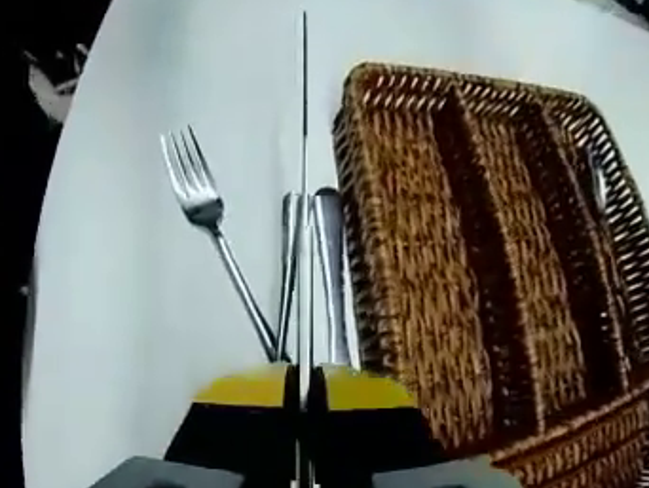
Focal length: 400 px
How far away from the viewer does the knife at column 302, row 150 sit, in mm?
The camera is 281 millimetres from the knife at column 302, row 150.

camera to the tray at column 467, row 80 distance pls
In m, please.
It's about 0.273 metres away.

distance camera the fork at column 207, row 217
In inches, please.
The camera is 9.7 inches from the fork at column 207, row 217.

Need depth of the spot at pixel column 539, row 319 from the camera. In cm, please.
It's about 25.7 centimetres away.

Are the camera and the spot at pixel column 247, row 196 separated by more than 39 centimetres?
No

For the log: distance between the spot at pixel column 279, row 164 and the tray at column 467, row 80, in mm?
About 156 millimetres apart.

